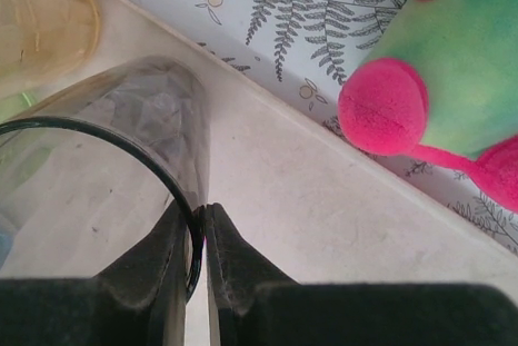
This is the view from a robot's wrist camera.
1. Suppose the plush toy at (452, 91) gets packed so it sits right over the tall smoky-grey translucent tumbler at (60, 188). In the photo, does the plush toy at (452, 91) move left or right? Answer in JSON.
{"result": "left"}
2. If you kept only the pixel columns with index below width / 2, would the plush toy at (452, 91) still be visible? Answer in JSON.
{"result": "no"}
3. After turning this image 90 degrees to the left, is the tall smoky-grey translucent tumbler at (60, 188) in the top or bottom half? Answer in JSON.
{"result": "bottom"}
